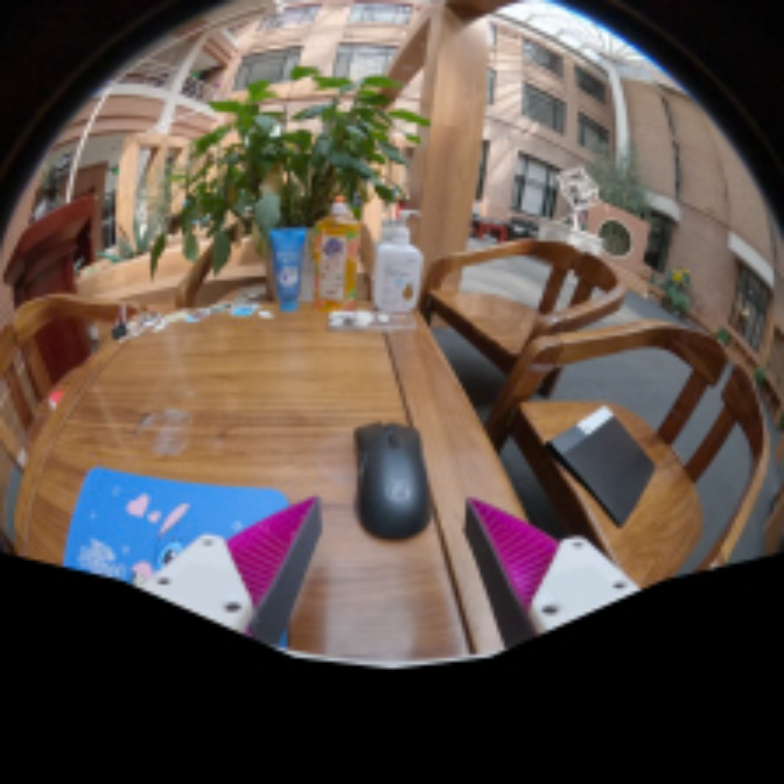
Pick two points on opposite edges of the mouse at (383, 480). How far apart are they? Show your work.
Actual size ≈ 5.3 cm
Opposite edges: (357, 482), (423, 479)
Apparent size = √((423 − 357)² + (482 − 479)²) = 66 px
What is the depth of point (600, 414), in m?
0.65
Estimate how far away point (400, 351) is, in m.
0.46
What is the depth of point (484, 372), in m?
1.58
